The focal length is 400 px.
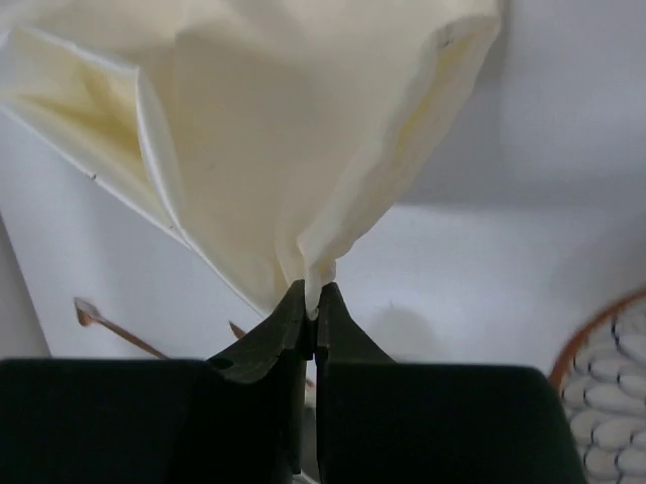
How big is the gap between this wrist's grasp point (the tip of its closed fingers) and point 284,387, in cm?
8.8

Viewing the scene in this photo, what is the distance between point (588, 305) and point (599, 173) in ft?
0.268

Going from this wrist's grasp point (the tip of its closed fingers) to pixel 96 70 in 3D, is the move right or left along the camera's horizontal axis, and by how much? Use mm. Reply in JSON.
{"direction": "left", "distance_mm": 132}

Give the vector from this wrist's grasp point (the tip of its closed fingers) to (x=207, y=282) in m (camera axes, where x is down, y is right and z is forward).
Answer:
(0.028, -0.128, 0.275)

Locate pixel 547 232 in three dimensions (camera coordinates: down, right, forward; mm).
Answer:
(-4, 135, 246)

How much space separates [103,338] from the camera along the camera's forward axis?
58.0 cm

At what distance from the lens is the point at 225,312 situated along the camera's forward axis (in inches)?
16.64

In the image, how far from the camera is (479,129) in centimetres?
24.9

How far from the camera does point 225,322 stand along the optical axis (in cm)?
42.7

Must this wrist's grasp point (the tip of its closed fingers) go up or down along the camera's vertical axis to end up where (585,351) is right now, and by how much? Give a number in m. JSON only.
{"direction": "down", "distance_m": 0.047}

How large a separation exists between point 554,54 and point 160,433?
26.3 centimetres

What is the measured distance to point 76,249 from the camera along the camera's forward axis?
54.8cm

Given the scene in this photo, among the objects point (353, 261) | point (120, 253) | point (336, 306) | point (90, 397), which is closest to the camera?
point (90, 397)

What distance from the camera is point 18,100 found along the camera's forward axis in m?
0.254

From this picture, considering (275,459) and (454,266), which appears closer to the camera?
(275,459)

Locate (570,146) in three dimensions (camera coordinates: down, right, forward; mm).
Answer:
(-54, 139, 228)

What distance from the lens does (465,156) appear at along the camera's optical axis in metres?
0.258

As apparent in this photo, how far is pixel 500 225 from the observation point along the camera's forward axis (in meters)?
0.259

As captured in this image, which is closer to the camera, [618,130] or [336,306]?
[336,306]

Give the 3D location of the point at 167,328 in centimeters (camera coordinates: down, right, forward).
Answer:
(11.0, -20.4, 48.8)

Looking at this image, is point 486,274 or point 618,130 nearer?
point 618,130

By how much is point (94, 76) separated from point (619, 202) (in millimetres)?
314

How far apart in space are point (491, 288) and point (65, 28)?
1.024ft

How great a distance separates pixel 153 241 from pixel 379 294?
0.915ft

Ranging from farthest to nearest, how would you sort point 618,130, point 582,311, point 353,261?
point 353,261, point 582,311, point 618,130

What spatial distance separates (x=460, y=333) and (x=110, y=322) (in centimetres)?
48.8

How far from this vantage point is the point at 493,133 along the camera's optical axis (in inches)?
9.67
